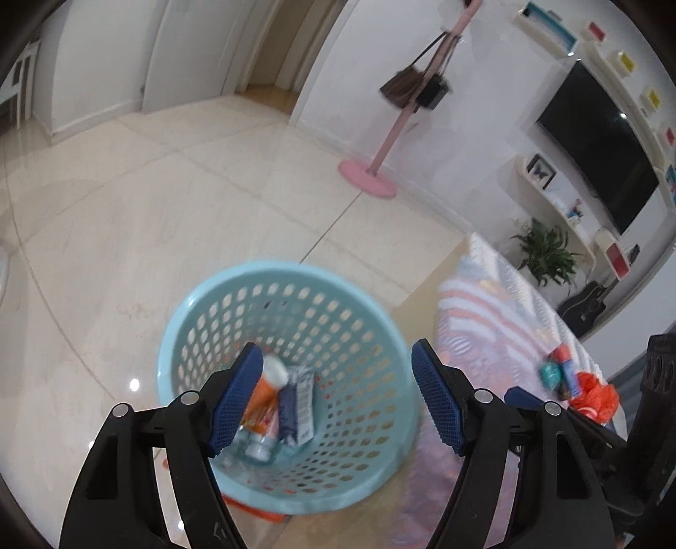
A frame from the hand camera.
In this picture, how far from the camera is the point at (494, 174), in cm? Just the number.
130.9
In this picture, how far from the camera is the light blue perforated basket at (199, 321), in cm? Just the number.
24.6
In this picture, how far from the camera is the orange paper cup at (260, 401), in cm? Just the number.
34.8
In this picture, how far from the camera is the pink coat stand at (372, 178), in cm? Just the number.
140.6
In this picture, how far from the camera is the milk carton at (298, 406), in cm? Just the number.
37.0
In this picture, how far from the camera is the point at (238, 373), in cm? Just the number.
8.7
